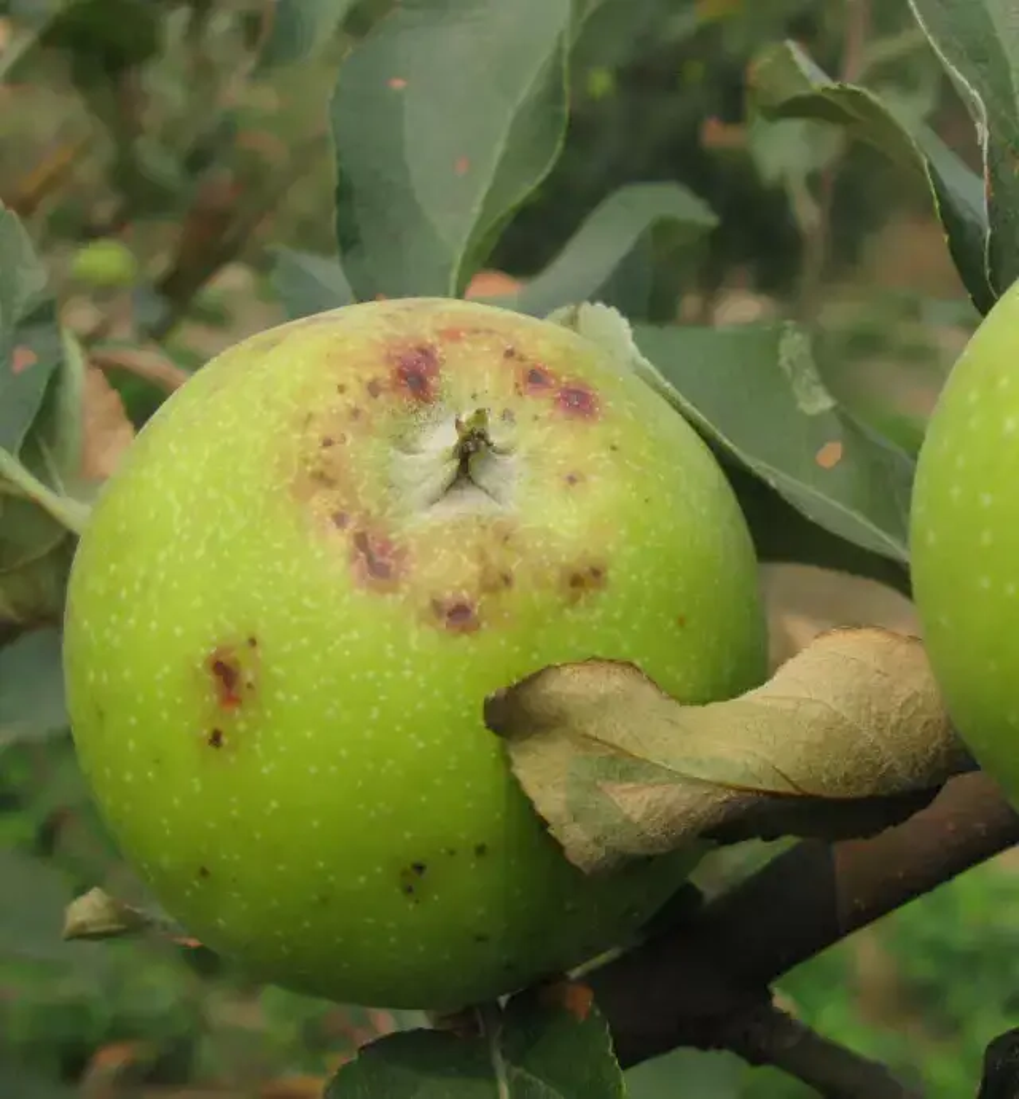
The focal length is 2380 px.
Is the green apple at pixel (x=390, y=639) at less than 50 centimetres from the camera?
Yep
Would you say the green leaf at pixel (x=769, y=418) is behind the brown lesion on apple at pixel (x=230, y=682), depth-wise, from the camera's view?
Yep
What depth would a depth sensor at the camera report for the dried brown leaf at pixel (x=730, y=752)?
The distance from the camera to the dried brown leaf at pixel (x=730, y=752) is 22.2 centimetres.
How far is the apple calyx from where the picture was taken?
From the lens, the apple calyx is about 23.1 centimetres away.
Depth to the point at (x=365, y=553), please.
From the viewpoint of this photo, the point at (x=365, y=553) is 22.4 centimetres away.
